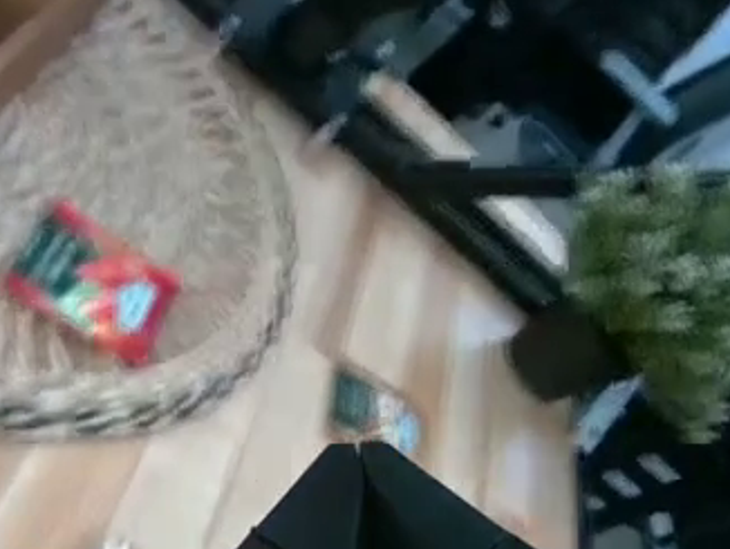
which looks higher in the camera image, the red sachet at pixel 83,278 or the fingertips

the red sachet at pixel 83,278

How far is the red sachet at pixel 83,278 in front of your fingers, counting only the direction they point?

247 mm

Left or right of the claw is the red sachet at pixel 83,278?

left

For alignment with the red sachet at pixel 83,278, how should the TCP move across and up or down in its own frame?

left by 114 mm, then down by 32 mm

